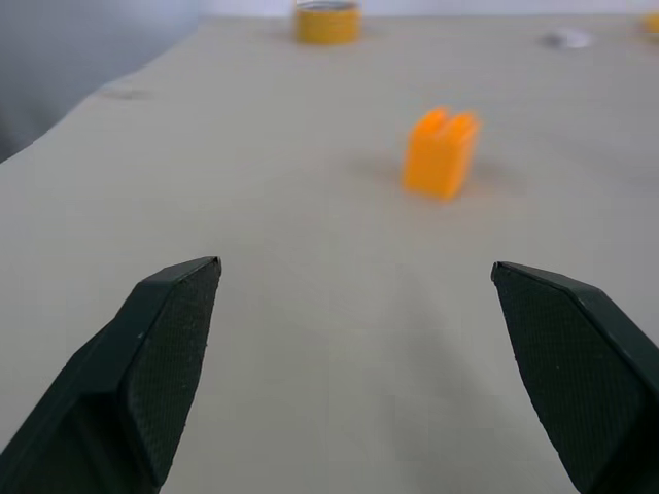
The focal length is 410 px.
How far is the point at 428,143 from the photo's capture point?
228 millimetres

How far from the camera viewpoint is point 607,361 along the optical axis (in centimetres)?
6.4

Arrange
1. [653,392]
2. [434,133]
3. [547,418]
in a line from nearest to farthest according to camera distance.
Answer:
1. [653,392]
2. [547,418]
3. [434,133]

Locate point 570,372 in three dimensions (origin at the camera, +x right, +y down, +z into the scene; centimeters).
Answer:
(4.3, 2.3, 7.2)

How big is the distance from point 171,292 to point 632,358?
76 mm

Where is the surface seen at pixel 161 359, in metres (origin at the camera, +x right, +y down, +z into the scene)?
(-0.028, 0.019, 0.067)

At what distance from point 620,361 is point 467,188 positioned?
0.632 ft

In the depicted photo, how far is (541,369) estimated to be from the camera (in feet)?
0.27

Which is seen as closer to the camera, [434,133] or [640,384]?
[640,384]

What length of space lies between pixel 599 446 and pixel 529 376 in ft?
0.07

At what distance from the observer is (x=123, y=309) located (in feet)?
0.23

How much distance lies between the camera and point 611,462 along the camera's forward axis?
0.06 meters

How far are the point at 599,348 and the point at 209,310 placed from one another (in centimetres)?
7.9

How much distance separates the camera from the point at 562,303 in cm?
7.4

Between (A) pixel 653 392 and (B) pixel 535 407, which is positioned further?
(B) pixel 535 407

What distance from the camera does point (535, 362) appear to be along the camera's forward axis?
83mm

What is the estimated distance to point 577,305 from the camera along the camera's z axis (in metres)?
0.07

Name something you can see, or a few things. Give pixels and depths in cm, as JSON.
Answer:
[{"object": "orange-yellow cube", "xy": [442, 151], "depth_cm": 22.6}]
